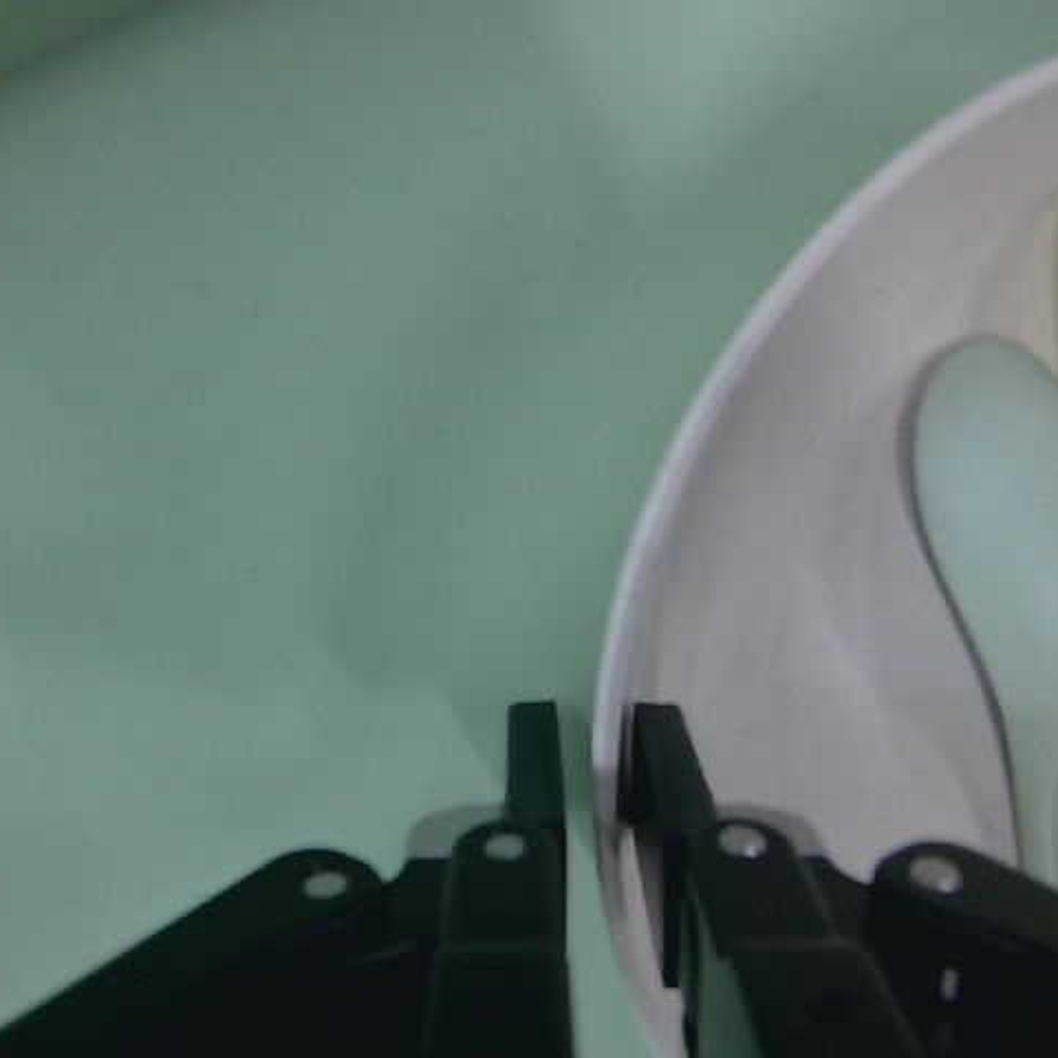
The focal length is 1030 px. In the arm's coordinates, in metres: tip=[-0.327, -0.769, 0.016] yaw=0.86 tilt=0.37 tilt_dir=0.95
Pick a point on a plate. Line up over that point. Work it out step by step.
Plate: at (781, 611)
Where the gripper would land: (597, 775)
Gap right in the image ≈ 0.036 m
Gap up in the image ≈ 0.021 m
Image right, in the arm's axes = (cos(yaw), sin(yaw)) = (cos(0.86), sin(0.86)) = (0.652, 0.758)
Image up, in the arm's axes = (-sin(yaw), cos(yaw)) = (-0.758, 0.652)
Move = gap right × image right + gap up × image up = 0.036 × (0.652, 0.758) + 0.021 × (-0.758, 0.652) = (0.008, 0.041) m
Target = tip + move = (-0.327, -0.769) + (0.008, 0.041) = (-0.319, -0.728) m
Length of the move = √(0.008² + 0.041²) = 0.042 m
Lined up already (within 0.02 m)? 0.042 ≥ 0.02, so no
